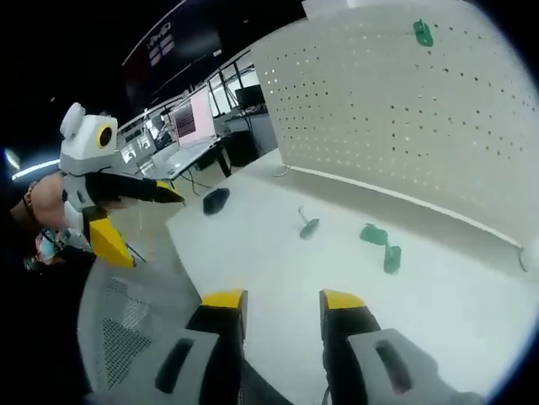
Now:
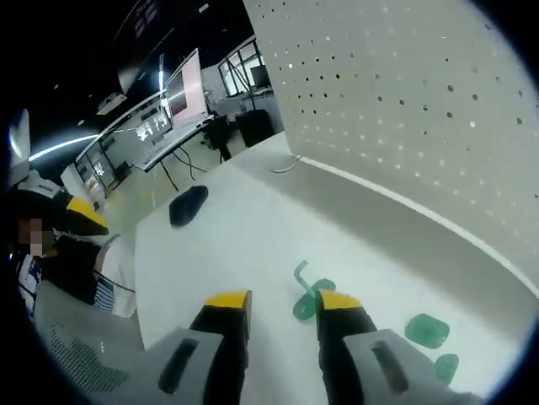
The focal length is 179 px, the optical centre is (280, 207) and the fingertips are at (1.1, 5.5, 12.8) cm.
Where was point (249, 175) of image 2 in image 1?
[258, 179]
